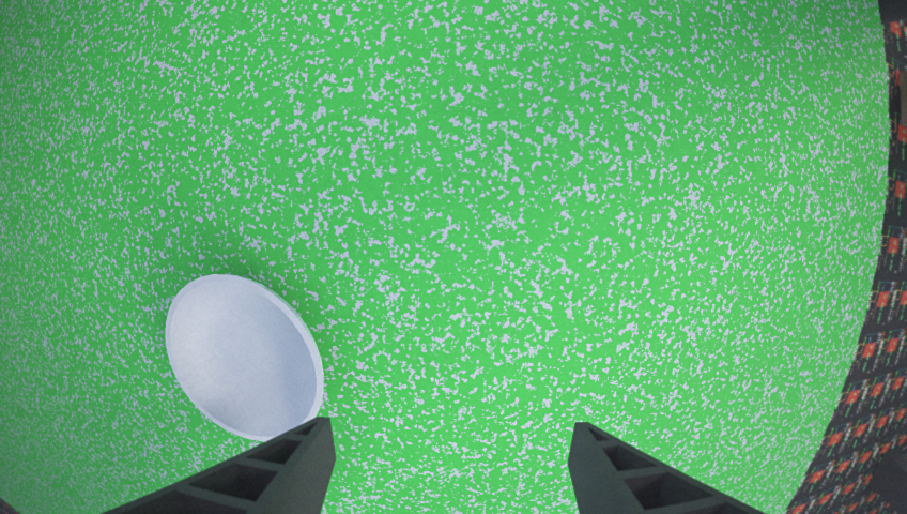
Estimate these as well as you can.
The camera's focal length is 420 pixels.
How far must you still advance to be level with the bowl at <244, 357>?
6.4 centimeters
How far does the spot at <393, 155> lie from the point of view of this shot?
15.5 centimeters
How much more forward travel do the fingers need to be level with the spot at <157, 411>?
7.0 centimeters
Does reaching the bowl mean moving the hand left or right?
left
